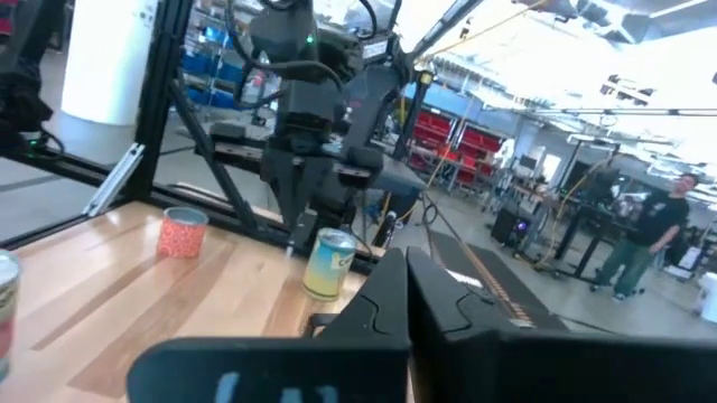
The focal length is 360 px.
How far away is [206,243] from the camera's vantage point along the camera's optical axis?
0.630m

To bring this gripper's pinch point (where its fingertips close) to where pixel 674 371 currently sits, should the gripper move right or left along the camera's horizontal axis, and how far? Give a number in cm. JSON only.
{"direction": "right", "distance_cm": 2.0}

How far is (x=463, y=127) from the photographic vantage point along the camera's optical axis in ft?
16.250

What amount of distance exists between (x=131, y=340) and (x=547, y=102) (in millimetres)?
5298

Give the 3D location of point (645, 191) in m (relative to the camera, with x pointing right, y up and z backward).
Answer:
(3.408, 0.160, -4.317)

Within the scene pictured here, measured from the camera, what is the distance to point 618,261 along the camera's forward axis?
430.0cm

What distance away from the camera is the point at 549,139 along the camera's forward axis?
187.69 inches

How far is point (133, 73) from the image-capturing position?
3577 mm

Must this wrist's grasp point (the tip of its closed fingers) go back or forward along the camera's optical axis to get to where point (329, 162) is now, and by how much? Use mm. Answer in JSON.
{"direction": "forward", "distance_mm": 287}

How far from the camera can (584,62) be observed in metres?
4.377

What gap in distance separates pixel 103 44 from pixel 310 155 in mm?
4089

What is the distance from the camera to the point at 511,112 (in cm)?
483.7

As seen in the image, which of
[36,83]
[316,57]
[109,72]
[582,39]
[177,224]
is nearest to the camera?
[316,57]

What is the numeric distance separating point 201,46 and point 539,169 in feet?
15.595

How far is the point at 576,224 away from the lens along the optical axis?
15.083ft

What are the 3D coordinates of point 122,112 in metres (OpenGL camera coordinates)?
(-2.420, 0.938, -3.632)

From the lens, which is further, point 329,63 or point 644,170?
point 644,170

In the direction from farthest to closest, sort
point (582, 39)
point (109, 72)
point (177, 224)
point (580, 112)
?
point (580, 112) → point (582, 39) → point (109, 72) → point (177, 224)

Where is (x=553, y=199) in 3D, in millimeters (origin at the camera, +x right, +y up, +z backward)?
(2509, 71, -4728)

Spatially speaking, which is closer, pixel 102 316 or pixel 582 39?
pixel 102 316

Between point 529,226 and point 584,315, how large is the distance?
1.598 m

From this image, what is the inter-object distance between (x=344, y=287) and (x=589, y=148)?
16.438ft

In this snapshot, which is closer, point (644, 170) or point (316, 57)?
point (316, 57)

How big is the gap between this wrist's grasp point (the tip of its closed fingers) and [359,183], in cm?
34.2

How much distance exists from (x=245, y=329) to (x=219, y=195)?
42.1 centimetres

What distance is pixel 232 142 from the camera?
383mm

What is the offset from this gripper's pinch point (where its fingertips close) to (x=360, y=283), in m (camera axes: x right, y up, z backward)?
(-0.014, -0.130, -0.576)
